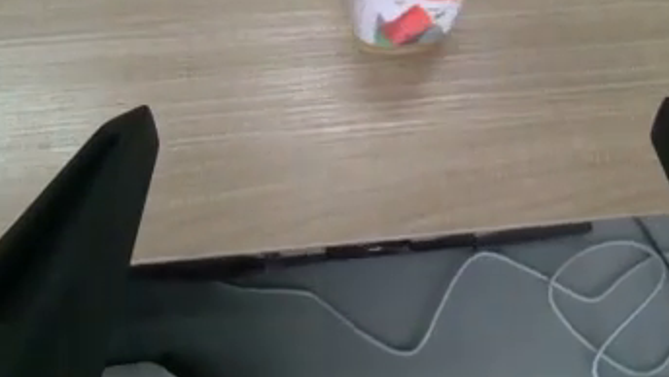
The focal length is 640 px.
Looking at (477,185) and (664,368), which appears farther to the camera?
(664,368)

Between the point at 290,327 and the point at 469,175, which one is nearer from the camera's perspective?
the point at 469,175

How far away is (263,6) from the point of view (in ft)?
1.236

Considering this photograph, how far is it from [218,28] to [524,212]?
8.20 inches

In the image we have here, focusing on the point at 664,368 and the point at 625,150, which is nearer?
the point at 625,150

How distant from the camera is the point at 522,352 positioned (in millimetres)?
1066

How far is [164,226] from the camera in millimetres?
355

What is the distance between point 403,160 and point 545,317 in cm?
81.7

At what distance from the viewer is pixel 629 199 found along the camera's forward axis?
36.3 centimetres

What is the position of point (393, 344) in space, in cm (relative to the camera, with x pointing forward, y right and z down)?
(106.5, 9.9, 25.9)

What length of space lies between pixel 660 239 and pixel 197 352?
82.4 cm

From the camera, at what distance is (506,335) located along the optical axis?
1070 mm

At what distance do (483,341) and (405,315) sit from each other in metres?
0.137

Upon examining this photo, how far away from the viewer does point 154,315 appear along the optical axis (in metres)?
1.066

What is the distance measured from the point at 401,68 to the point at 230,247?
14.3 centimetres

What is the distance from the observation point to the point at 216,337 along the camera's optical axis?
106.2 cm

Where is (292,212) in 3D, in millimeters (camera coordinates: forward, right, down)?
(357, -23, 13)

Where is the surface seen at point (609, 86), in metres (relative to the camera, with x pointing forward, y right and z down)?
(0.373, 0.165, -0.061)

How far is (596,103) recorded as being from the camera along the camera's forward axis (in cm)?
37.1

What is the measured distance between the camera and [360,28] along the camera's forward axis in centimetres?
34.5

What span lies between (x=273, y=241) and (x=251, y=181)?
0.118 feet
